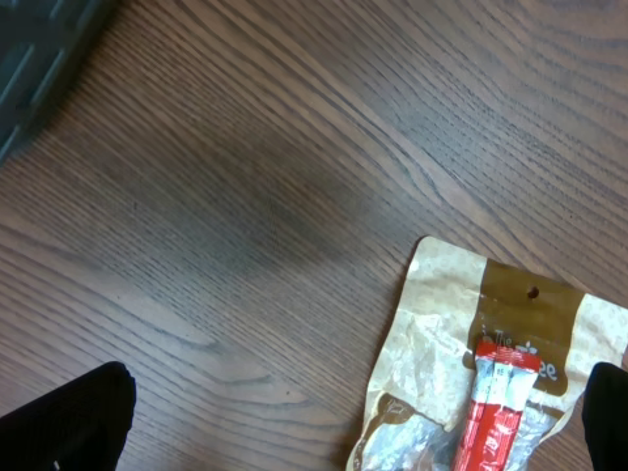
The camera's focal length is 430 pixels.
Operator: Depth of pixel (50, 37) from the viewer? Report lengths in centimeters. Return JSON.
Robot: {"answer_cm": 17.7}
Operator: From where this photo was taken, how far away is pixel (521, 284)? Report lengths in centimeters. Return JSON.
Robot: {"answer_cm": 24.3}
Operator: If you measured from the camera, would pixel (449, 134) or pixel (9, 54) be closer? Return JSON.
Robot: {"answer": "pixel (9, 54)"}
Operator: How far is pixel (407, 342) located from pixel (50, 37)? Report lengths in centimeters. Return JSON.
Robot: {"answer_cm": 22.2}
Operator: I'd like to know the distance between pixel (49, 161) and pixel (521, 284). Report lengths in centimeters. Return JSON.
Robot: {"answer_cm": 27.0}
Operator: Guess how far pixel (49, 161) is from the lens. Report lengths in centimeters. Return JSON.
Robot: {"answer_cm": 23.3}
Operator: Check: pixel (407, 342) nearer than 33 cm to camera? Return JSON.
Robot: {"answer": true}
